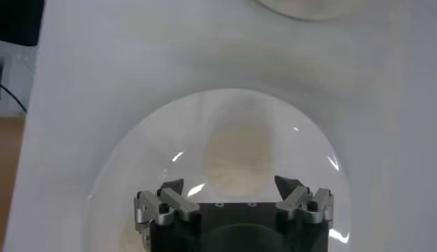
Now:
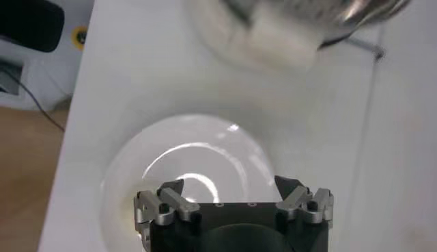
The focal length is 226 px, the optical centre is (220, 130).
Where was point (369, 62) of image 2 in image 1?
out of view
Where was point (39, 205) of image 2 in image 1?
hidden
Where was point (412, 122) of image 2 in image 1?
out of view
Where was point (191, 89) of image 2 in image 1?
[214, 52]
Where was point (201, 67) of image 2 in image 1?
[226, 20]
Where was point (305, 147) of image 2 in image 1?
[378, 130]
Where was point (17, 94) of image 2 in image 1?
[0, 98]
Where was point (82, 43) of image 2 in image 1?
hidden
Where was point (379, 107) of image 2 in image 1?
out of view
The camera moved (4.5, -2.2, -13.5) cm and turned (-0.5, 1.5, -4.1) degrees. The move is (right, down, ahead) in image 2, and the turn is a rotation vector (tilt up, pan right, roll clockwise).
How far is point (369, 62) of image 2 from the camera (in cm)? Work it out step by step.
Same point in image 1: out of view, so can't triangulate
Estimated depth ≈ 50.8 cm
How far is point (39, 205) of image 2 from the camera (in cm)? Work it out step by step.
Same point in image 1: hidden, so can't triangulate
Estimated depth ≈ 100.1 cm
